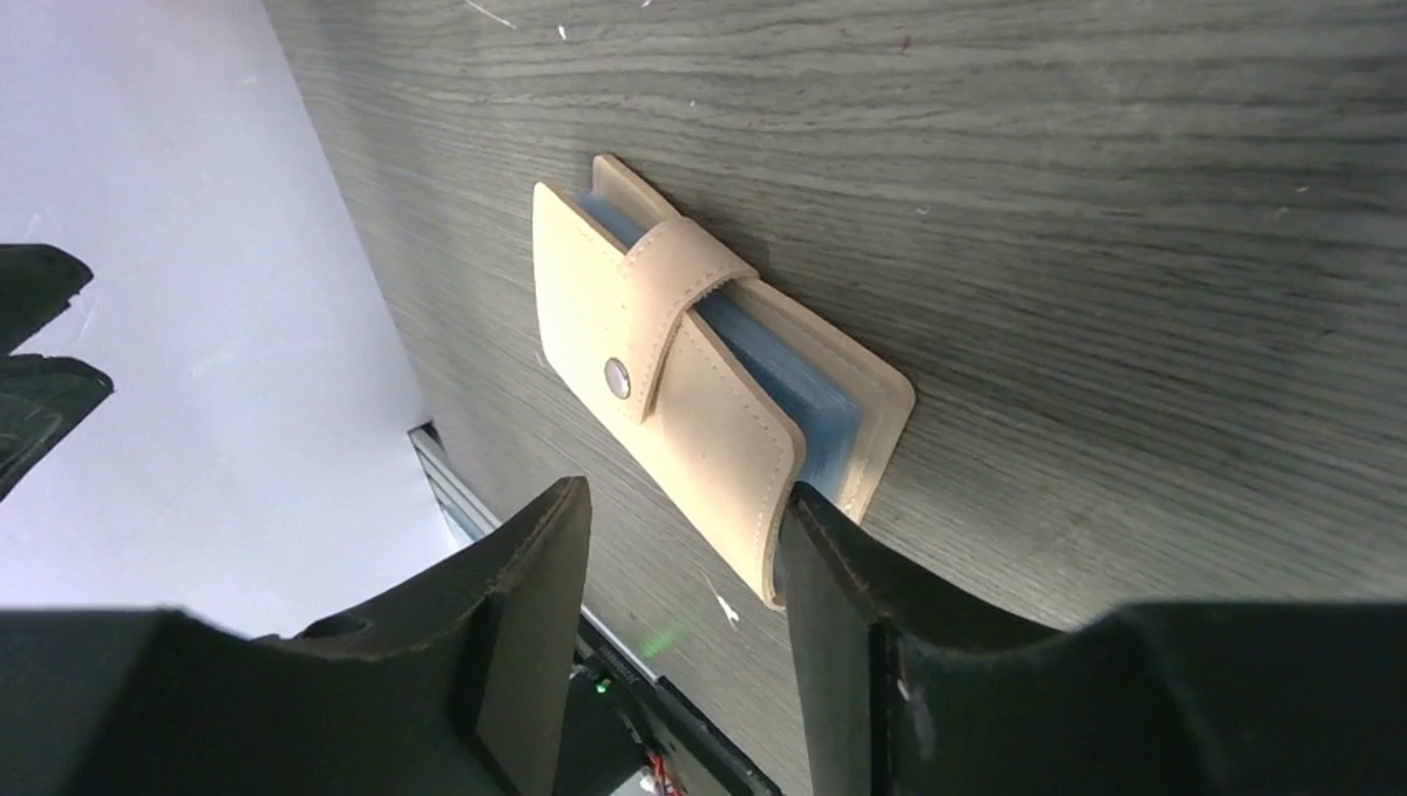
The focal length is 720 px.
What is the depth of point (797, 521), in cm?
12.1
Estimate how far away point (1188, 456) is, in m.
0.102
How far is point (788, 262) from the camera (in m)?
0.148
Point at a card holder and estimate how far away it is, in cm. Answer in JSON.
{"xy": [691, 355], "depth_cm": 14.7}
